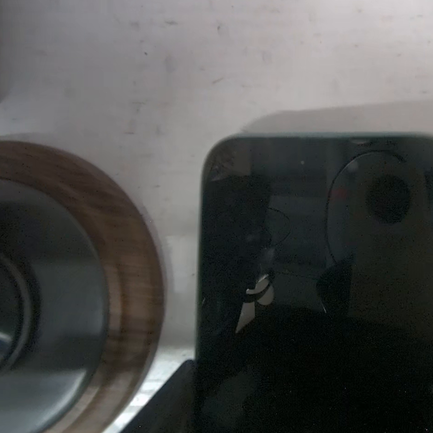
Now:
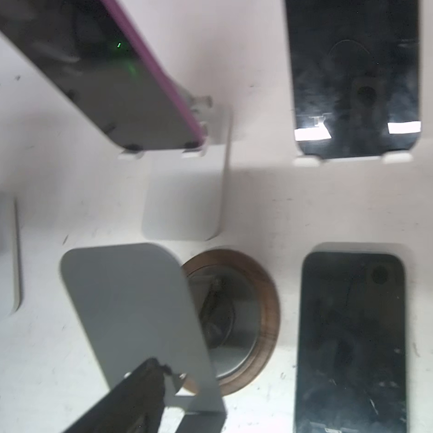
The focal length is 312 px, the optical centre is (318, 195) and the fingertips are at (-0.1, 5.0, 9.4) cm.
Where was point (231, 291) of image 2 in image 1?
[22, 243]
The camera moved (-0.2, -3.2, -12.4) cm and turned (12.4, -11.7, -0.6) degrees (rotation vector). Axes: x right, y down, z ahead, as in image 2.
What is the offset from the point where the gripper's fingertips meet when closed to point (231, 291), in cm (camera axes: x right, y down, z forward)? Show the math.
Same point in image 1: (22, 243)
Lens distortion: small
Without the rotation = (22, 243) rotated by (-12.4, 11.7, 0.6) degrees = (113, 300)
Parallax in x = 113 - 231 = -118 px
Pixels from centre = 113 - 318 = -205 px
Depth = (focal length * move right - pixels from centre * move ahead) / parallax = (312 * (-0.2) - (-205) * (-12.4)) / (-118) = (-62.4 - 2542) / (-118) = -2604.4 / (-118) = 22.1 cm
Right of the camera ~ -6.2 cm
Down from the camera ~ 6.3 cm
From the fingertips = (right, down, depth) - fingertips = (-6.2, 6.3, 22.1) - (-0.1, 5.0, 9.4) = (-6.1, 1.3, 12.7) cm
Between the fingers? no
